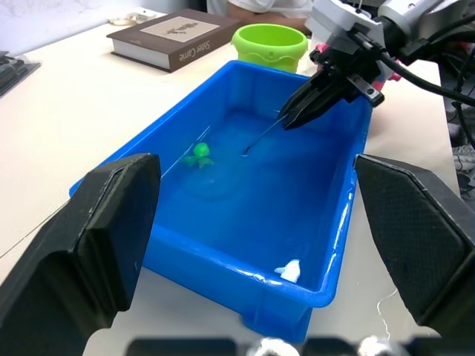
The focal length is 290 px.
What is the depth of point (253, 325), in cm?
20.6
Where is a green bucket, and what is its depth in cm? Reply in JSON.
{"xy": [261, 48], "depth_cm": 38.2}
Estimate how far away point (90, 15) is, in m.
0.702
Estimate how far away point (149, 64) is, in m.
0.558
